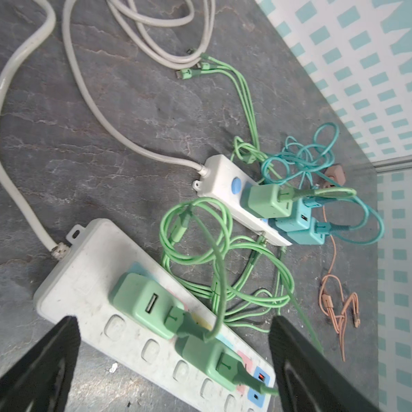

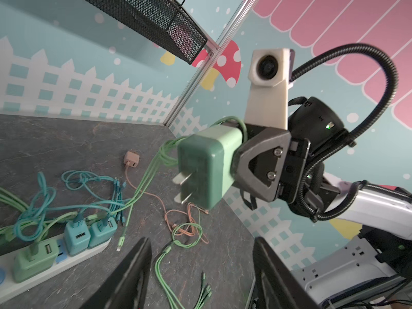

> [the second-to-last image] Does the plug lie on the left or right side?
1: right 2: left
2
